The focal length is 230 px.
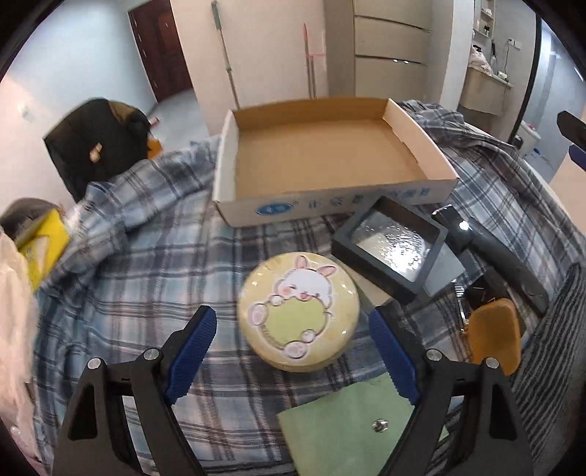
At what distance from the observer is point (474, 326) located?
0.395ft

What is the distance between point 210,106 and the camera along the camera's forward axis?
1.299 meters

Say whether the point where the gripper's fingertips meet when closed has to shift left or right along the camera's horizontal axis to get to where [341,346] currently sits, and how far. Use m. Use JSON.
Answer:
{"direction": "right", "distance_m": 0.026}

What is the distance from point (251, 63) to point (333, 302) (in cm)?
161.2

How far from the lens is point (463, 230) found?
0.157 metres

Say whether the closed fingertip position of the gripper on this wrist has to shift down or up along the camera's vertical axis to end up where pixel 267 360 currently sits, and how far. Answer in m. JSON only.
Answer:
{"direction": "down", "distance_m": 0.027}

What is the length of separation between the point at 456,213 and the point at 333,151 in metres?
0.164

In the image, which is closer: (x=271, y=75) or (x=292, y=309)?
(x=292, y=309)

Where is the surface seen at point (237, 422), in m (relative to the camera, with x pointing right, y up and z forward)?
(-0.039, -0.123, 0.120)

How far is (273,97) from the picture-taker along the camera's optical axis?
135.5 cm

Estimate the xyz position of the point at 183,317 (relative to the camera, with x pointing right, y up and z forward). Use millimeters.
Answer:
(-92, -59, 167)

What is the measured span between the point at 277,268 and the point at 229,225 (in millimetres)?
94

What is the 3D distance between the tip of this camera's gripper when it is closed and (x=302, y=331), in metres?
0.021

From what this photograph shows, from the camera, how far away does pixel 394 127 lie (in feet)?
0.908

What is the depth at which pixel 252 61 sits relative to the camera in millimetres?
1087

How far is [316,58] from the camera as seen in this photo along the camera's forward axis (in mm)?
1138

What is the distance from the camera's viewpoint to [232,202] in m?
0.178

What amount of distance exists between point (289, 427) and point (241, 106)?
5.632ft

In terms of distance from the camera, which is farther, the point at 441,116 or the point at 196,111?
the point at 196,111

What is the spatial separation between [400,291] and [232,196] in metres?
0.178

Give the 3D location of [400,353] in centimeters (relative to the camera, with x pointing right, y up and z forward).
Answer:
(4.0, -3.9, 7.0)

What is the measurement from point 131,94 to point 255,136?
355.4cm

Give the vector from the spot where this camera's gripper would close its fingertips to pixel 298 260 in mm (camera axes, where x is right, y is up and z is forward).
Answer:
(4, 27, 4)

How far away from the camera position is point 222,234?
209mm

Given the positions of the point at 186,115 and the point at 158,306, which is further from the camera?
the point at 186,115

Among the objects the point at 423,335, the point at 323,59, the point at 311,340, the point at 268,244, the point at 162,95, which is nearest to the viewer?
the point at 311,340

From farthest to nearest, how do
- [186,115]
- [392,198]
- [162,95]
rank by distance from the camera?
1. [162,95]
2. [186,115]
3. [392,198]
